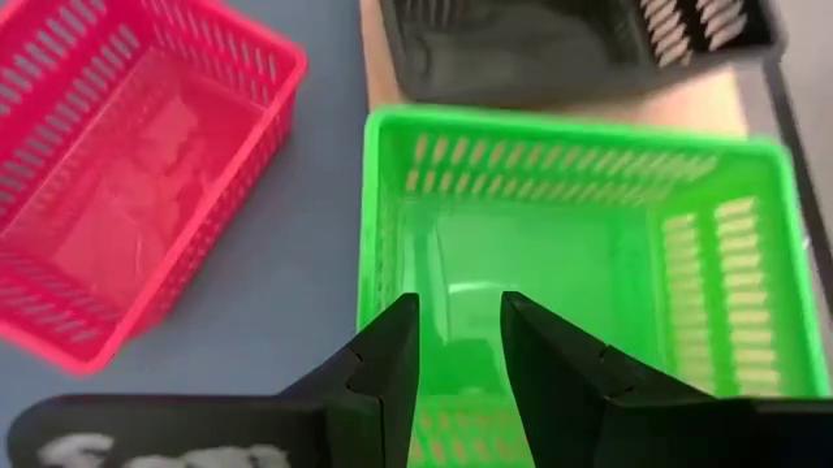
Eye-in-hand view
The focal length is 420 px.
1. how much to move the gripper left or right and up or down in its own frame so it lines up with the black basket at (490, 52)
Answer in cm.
Right: 2.7 centimeters; up: 7.0 centimeters.
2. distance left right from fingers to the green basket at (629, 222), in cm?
Right: 9.5 centimeters.
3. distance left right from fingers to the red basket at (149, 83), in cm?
Left: 16.0 centimeters.
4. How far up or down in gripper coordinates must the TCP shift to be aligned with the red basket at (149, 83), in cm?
Up: 5.5 centimeters.
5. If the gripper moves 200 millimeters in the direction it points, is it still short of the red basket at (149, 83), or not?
No.
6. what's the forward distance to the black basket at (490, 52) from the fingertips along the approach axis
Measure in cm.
14.4 centimeters.
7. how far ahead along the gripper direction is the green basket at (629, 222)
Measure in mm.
103 millimeters.
